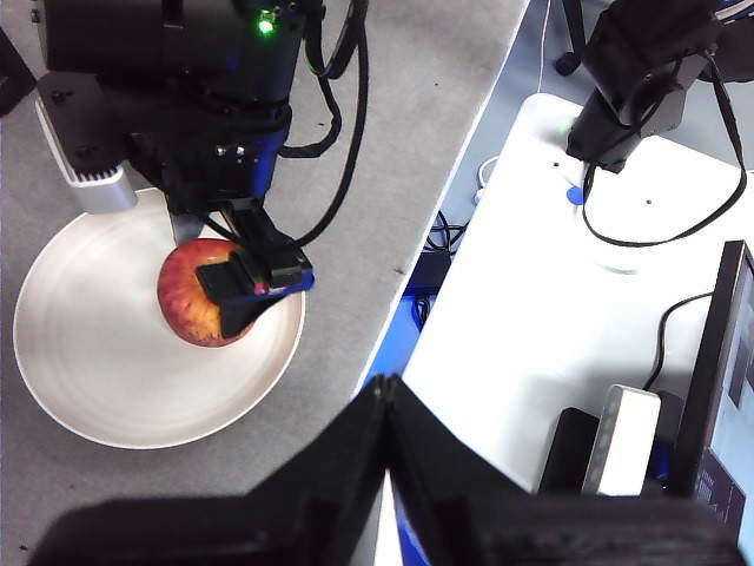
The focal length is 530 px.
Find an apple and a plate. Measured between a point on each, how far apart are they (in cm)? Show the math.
Apple: at (192, 315), depth ~ 33.3 cm
Plate: at (103, 362), depth ~ 38.5 cm
Difference in the image plane ~ 9.0 cm
Depth difference = 38.5 - 33.3 = 5.2 cm
Total distance = sqrt(difference in the image plane**2 + depth difference**2) = sqrt(9.0**2 + 5.2**2) = 10.4 cm
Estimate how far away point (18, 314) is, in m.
0.372
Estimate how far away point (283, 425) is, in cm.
39.0
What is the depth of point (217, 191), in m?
0.274
